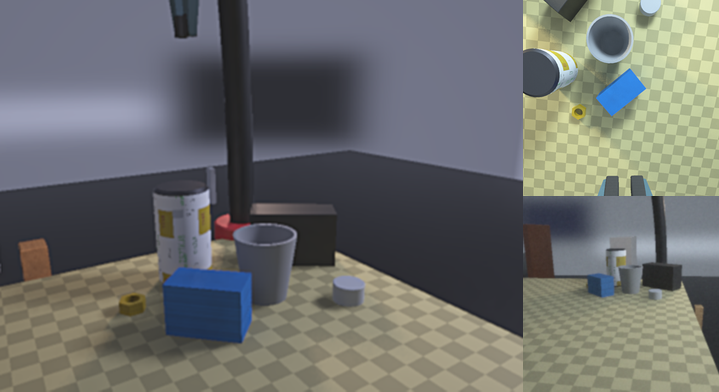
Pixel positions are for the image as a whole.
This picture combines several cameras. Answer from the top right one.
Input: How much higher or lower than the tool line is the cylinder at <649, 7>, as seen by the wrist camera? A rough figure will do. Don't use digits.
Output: Up: sixteen centimetres.
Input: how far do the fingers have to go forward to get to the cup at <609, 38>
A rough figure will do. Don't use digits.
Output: Twenty-seven centimetres.
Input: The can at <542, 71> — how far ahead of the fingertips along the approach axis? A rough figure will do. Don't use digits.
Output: Sixteen centimetres.
